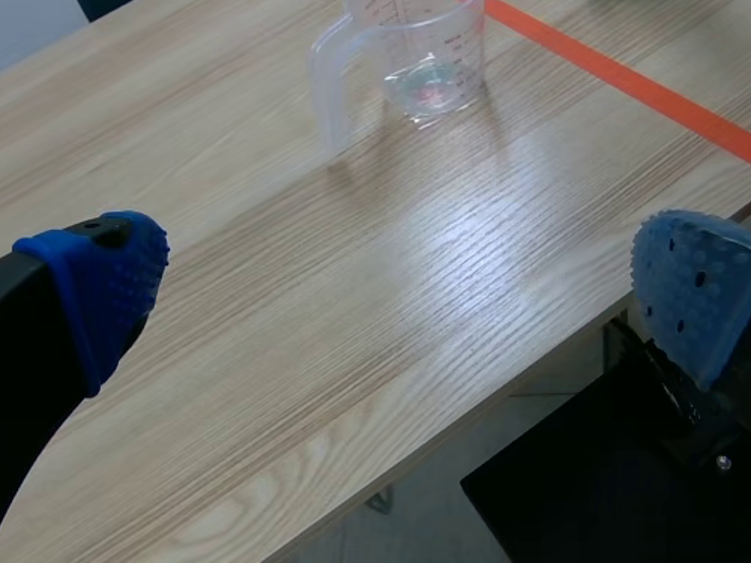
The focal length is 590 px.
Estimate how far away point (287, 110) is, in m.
0.466
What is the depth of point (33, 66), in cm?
62.3
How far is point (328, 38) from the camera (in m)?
0.368
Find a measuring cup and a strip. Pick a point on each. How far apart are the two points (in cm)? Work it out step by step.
Measuring cup: at (419, 33), depth ~ 35.7 cm
Strip: at (733, 138), depth ~ 34.4 cm
Offset in the image plane ~ 19.5 cm
Depth offset = 35.7 - 34.4 = 1.3 cm
Distance = sqrt(offset in the image plane**2 + depth offset**2) = sqrt(19.5**2 + 1.3**2) = 19.5 cm
